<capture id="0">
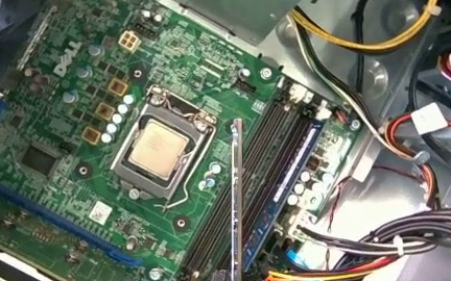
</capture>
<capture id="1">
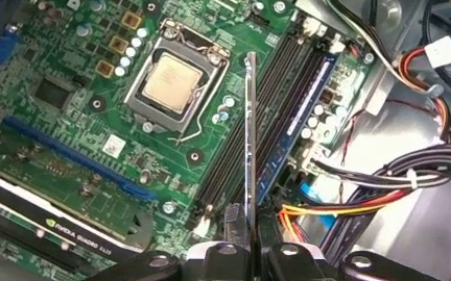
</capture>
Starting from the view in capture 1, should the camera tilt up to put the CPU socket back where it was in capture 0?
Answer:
yes
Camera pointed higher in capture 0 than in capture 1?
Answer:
yes
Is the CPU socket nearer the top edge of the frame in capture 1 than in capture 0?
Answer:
yes
